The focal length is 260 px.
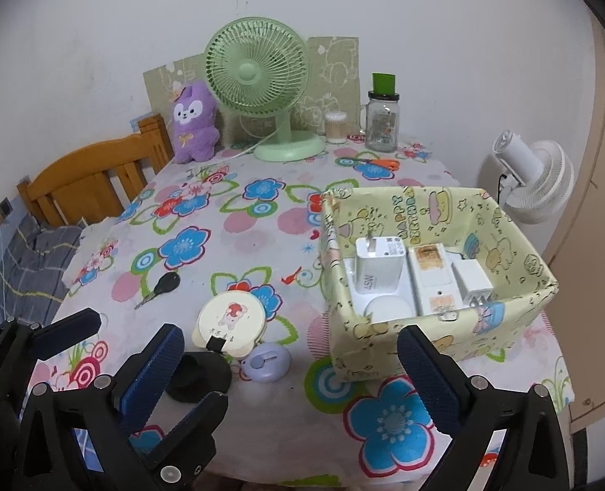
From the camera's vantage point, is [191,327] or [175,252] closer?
[191,327]

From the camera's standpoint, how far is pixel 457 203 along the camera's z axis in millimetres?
248

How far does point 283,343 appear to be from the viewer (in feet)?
0.77

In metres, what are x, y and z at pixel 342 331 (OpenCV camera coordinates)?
(0.023, 0.049, 0.142)

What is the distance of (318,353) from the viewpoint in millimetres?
225

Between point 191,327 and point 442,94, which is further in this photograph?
point 442,94

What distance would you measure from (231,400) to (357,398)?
109mm

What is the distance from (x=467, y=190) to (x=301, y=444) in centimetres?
29.9

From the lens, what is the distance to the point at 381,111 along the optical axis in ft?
1.63

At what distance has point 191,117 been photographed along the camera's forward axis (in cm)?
54.2

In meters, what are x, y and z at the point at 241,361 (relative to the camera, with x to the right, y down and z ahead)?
(-0.057, 0.110, 0.221)

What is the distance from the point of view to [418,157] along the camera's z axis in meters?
0.53

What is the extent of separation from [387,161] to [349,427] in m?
0.50

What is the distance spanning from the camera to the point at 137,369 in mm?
67

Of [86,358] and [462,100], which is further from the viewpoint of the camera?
[462,100]

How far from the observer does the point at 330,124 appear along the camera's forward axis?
58.1 centimetres

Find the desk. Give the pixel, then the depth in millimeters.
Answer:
[250, 235], 359 millimeters

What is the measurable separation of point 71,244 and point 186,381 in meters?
0.92
